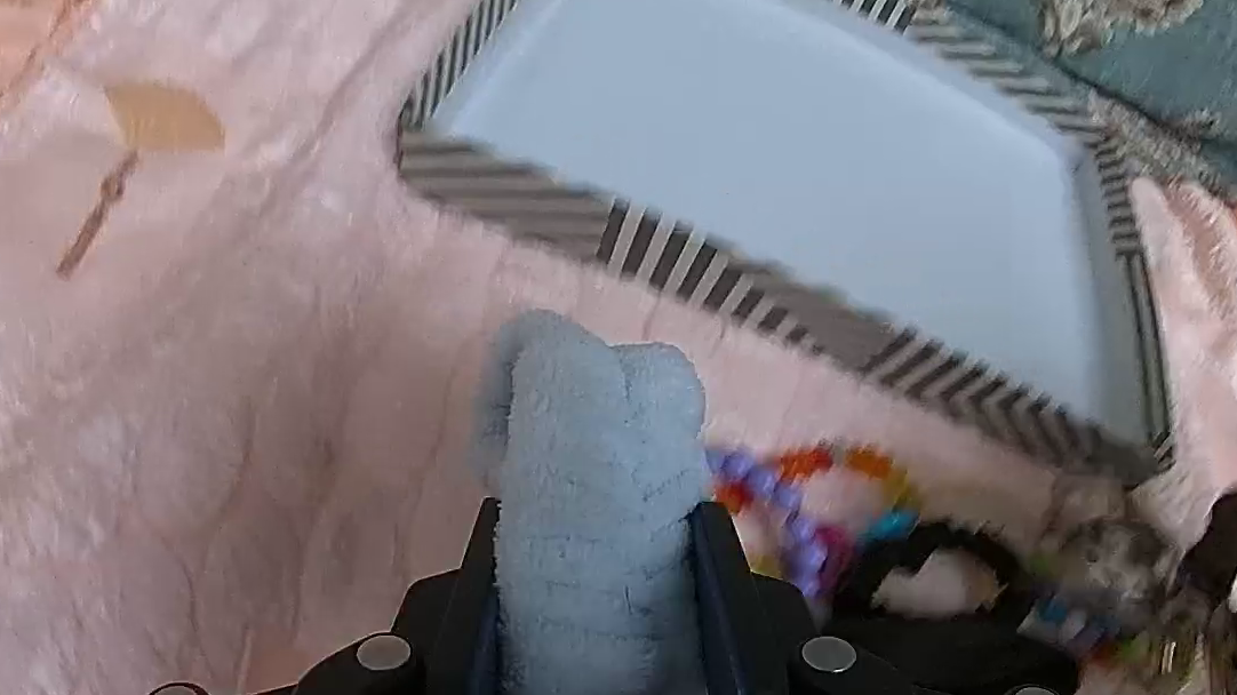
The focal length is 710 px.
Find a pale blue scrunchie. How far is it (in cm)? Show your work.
Pixel: (587, 431)
Opposite edges: (496, 560), (688, 552)
Size in the image = sqrt((688 - 496)^2 + (560 - 552)^2) = 192 px
Real size ≈ 2.8 cm
Distance = focal length * real size / size in the image = 710 * 2.8 / 192 = 10.4 cm
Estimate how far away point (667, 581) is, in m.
0.096
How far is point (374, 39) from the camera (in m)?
0.278
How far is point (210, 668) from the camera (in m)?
0.143
